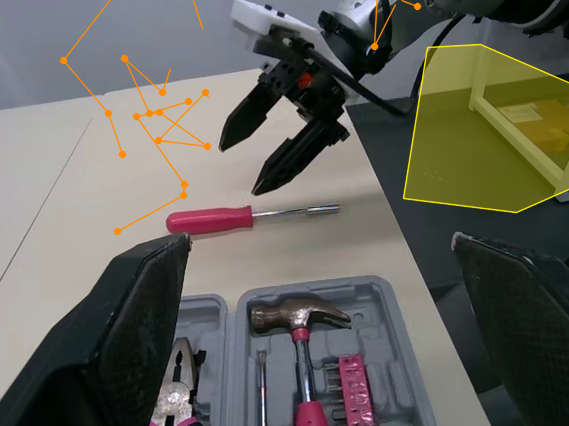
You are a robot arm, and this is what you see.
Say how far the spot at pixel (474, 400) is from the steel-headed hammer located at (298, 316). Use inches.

4.9

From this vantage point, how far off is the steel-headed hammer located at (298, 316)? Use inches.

11.0

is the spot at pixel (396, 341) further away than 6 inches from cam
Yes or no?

Yes

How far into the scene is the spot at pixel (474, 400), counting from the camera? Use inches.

9.5

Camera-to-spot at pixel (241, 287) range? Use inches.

13.0

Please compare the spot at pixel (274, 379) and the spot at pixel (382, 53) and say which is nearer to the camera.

spot at pixel (274, 379)

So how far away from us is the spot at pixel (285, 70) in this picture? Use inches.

10.9

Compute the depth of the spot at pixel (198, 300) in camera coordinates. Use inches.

11.8

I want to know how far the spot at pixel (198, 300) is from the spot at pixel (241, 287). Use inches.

1.7

